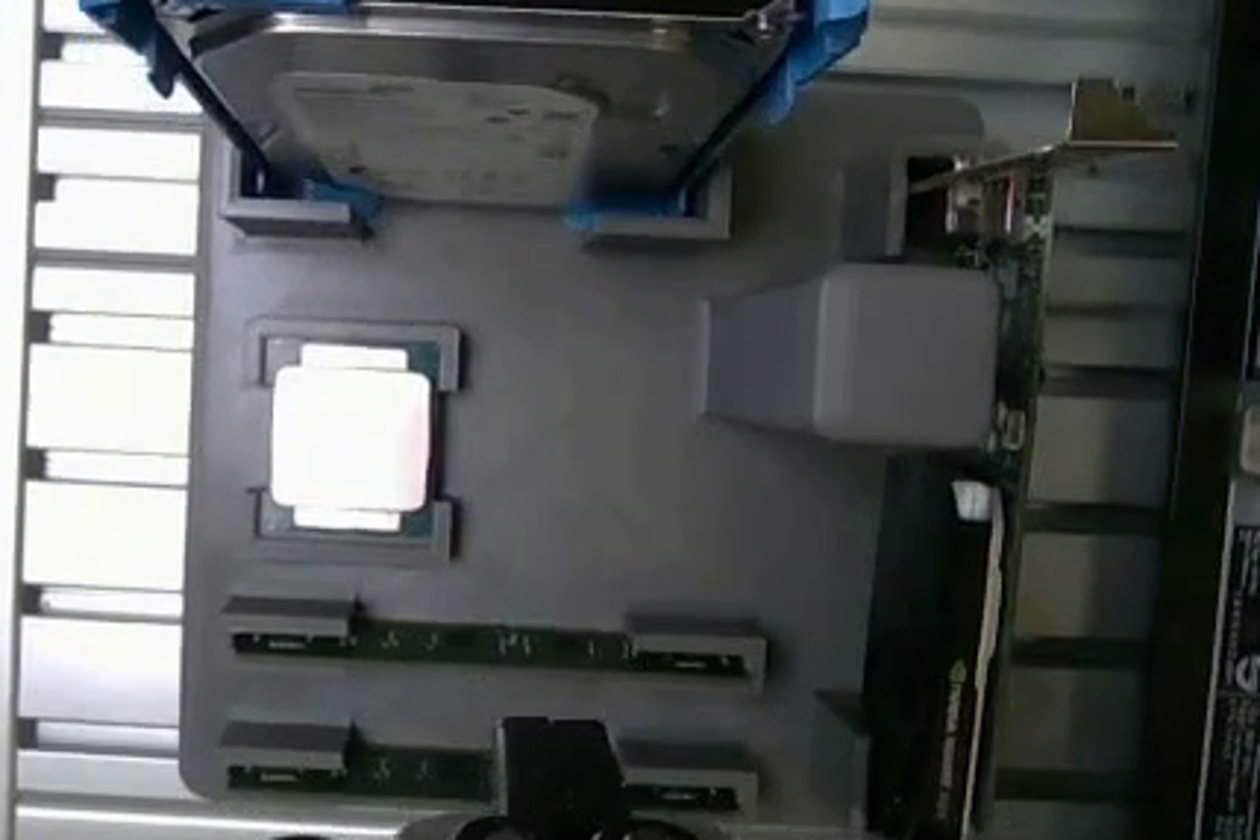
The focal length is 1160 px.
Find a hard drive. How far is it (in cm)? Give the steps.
Location: (424, 51)
Opposite edges: (99, 20), (811, 73)
Apparent span = √((811 - 99)² + (73 - 20)²) = 714 px
Actual span ≈ 11.4 cm
Depth = focal length · actual span / apparent span = 1160 · 11.4 / 714 = 18.5 cm
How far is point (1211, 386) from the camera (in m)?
0.309
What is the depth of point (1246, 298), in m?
0.306
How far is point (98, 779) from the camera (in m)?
0.337
